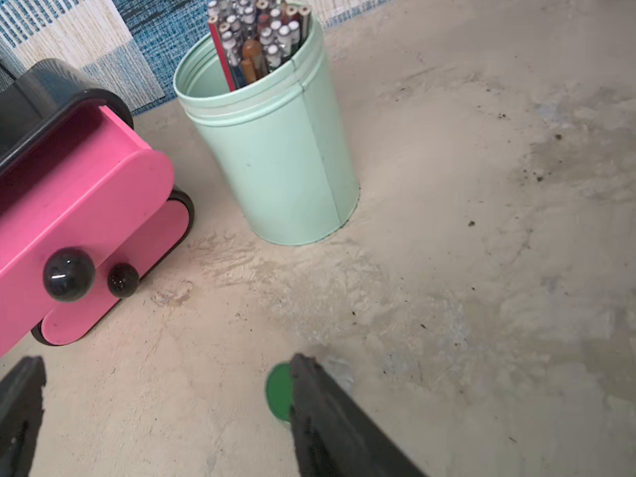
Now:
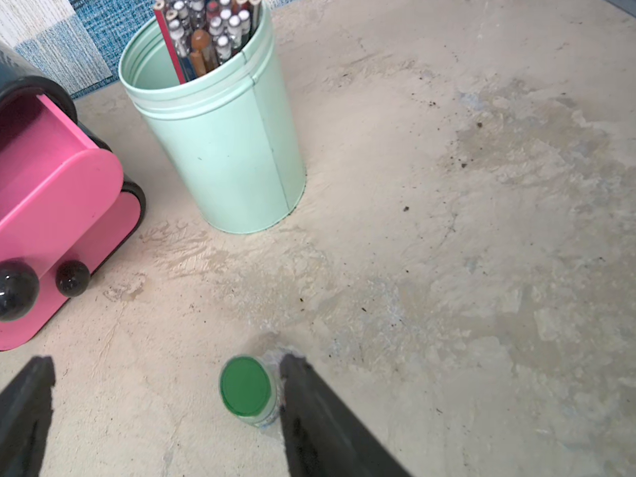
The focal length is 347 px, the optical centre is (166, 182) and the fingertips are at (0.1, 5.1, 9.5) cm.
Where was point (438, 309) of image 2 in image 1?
[510, 330]
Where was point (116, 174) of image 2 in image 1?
[168, 174]
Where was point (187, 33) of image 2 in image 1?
[239, 44]
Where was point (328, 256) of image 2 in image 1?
[383, 270]
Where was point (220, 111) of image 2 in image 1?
[269, 117]
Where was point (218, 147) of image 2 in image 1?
[267, 154]
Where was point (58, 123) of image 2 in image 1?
[116, 128]
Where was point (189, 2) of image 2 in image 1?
[241, 16]
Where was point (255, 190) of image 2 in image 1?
[305, 199]
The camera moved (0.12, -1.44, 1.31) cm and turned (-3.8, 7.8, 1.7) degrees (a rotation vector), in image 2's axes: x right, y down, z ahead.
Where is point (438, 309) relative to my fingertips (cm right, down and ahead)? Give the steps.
In image 1: (510, 330)
Lens distortion: small
Corrected for the turn = (510, 330) rotated by (3.8, -7.8, -1.7) degrees = (424, 281)
Shift in y = 281 - 309 = -28 px
Pixels from centre = 281 - 182 = 99 px
Depth = (focal length * move down - pixels from centre * move ahead) / shift = (347 * (-1.44) - 99 * 1.31) / (-28) = (-499.68 - 129.69) / (-28) = -629.37 / (-28) = 22.5 cm
Right of the camera ~ 17.7 cm
Down from the camera ~ 7.7 cm
From the fingertips = (right, down, depth) - fingertips = (17.7, 7.7, 22.5) - (0.1, 5.1, 9.5) = (17.6, 2.6, 13.0) cm
Between the fingers? no
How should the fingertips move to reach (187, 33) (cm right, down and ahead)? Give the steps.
In image 1: (239, 44)
Lens distortion: small
Corrected for the turn = (239, 44) rotated by (3.8, -7.8, -1.7) degrees = (188, 18)
Shift in y = 18 - 33 = -15 px
Pixels from centre = 18 - 182 = -164 px
Depth = (focal length * move down - pixels from centre * move ahead) / shift = (347 * (-1.44) - (-164) * 1.31) / (-15) = (-499.68 - (-214.84)) / (-15) = -284.84 / (-15) = 19.0 cm
Right of the camera ~ 1.2 cm
Down from the camera ~ -7.6 cm
From the fingertips = (right, down, depth) - fingertips = (1.2, -7.6, 19.0) - (0.1, 5.1, 9.5) = (1.1, -12.7, 9.5) cm
Between the fingers? no
